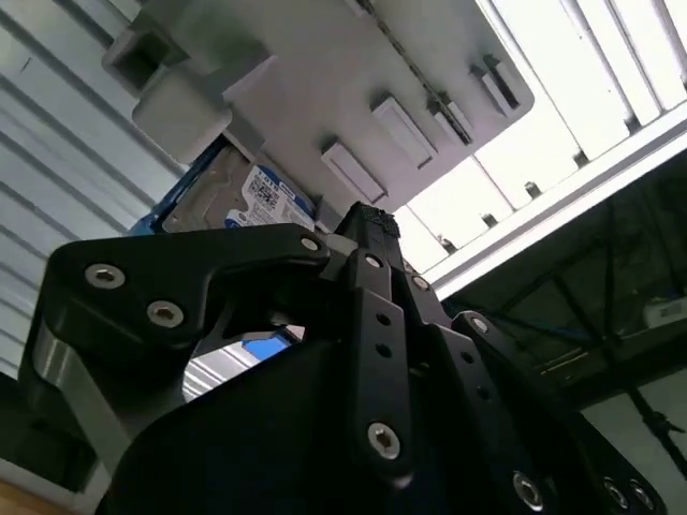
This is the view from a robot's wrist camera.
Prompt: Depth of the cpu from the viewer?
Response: Not visible.

